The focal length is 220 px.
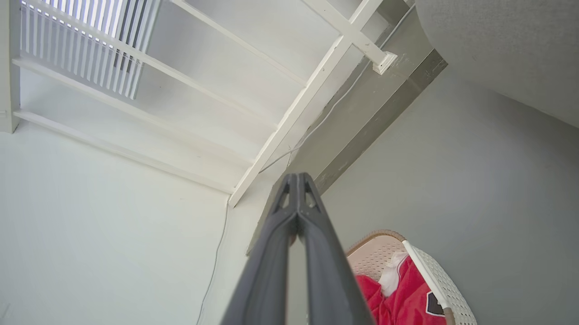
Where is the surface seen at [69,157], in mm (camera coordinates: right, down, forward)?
(-800, -17, 784)

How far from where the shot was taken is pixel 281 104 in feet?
3.30

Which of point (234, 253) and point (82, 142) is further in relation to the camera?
point (234, 253)

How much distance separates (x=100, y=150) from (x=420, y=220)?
3.528ft

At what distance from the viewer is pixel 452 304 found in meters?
0.29

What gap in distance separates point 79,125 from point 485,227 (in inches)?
48.16

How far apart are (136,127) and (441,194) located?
1.04 meters

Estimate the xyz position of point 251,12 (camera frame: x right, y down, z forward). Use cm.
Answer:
(-13.2, -54.0, 78.8)

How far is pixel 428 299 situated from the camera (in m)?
0.32

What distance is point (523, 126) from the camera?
1.255 ft

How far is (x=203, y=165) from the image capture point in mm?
991

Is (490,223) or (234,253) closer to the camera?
(490,223)

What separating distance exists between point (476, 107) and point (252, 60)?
29.41 inches

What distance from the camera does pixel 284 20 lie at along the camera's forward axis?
0.81 m

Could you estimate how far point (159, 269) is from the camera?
35.35 inches

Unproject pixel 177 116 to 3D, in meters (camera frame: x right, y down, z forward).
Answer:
(-0.478, -0.198, 0.954)

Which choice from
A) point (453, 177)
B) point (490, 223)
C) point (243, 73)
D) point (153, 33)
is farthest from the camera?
point (243, 73)

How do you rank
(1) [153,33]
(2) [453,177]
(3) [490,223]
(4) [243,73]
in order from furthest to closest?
(4) [243,73]
(1) [153,33]
(2) [453,177]
(3) [490,223]

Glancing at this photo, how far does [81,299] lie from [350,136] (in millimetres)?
1129

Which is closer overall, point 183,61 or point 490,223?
point 490,223

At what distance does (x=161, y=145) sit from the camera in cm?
91.9

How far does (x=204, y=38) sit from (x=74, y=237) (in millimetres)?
873

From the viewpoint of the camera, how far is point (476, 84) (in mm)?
493
